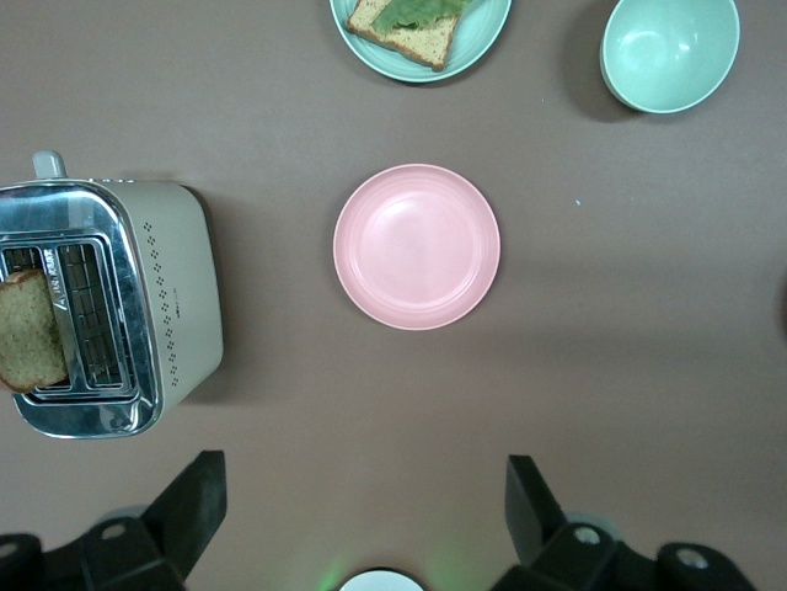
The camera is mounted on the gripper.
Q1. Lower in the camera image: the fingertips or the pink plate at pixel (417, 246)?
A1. The fingertips.

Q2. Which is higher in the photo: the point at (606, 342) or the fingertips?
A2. The point at (606, 342).

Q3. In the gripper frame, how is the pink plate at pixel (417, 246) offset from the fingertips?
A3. Right: 0.034 m; up: 0.091 m; forward: 0.433 m.

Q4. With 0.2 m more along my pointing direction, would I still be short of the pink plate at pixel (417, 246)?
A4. Yep.

